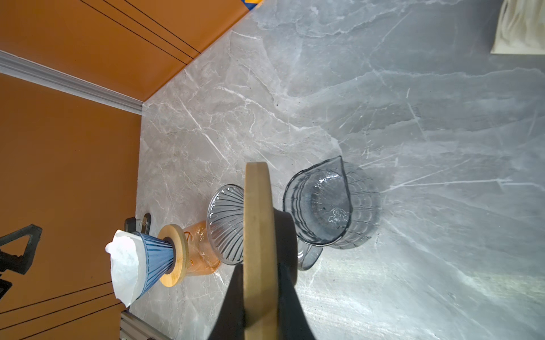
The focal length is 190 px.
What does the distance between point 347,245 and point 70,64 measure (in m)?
0.88

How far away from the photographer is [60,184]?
0.59m

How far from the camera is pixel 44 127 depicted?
0.58 metres

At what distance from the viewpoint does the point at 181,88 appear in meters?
0.60

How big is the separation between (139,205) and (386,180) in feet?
2.46

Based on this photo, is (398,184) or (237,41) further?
(237,41)

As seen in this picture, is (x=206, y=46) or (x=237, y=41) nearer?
(x=237, y=41)

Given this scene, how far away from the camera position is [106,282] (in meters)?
0.64

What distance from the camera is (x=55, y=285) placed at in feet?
1.83

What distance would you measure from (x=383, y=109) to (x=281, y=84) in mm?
184

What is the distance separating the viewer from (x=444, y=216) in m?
0.21

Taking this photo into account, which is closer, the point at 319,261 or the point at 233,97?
the point at 319,261

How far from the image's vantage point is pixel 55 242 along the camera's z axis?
0.57 m

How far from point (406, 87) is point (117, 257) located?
1.584 feet

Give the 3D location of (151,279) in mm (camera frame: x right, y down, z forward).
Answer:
(-175, 165, 292)

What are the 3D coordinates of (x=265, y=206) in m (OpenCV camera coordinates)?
(0.000, 0.017, 0.083)

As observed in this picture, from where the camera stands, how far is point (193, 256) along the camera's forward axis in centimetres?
35.0
